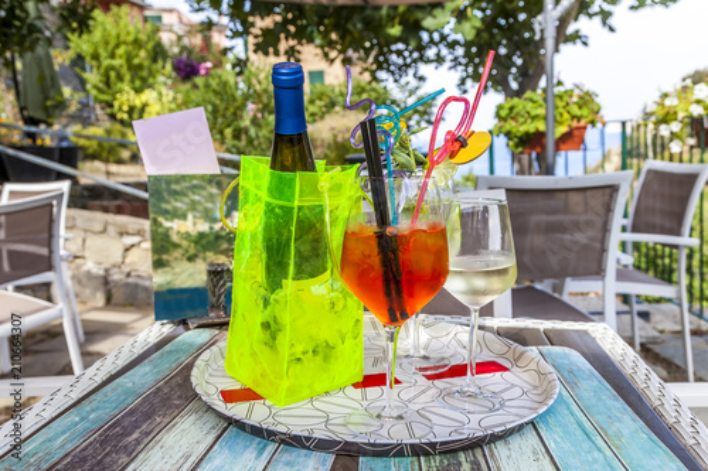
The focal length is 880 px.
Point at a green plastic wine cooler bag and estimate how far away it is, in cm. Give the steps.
Location: (293, 285)
Endpoints: (290, 174), (296, 400)
Apparent size = √((296 − 290)² + (400 − 174)²) = 226 px
Real size ≈ 22.5 cm
Distance from the camera = focal length × real size / apparent size = 880 × 22.5 / 226 = 87.6 cm
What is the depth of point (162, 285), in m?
1.15
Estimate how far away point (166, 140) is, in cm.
108.8
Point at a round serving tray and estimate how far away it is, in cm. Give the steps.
Location: (412, 391)
Endpoints: (214, 408), (557, 388)
Apparent size = √((557 − 214)² + (408 − 388)²) = 344 px
Real size ≈ 34.2 cm
Distance from the camera = focal length × real size / apparent size = 880 × 34.2 / 344 = 87.5 cm
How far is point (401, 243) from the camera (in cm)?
79.8
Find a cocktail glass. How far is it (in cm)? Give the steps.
Location: (394, 287)
Endpoints: (385, 437), (400, 177)
Apparent size = √((400 − 385)² + (437 − 177)²) = 260 px
Real size ≈ 24.0 cm
Distance from the camera = focal length × real size / apparent size = 880 × 24.0 / 260 = 81.2 cm
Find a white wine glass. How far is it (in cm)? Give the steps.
Location: (477, 286)
Endpoints: (469, 410), (486, 198)
Apparent size = √((486 − 469)² + (410 − 198)²) = 213 px
Real size ≈ 22.2 cm
Distance from the camera = focal length × real size / apparent size = 880 × 22.2 / 213 = 91.7 cm
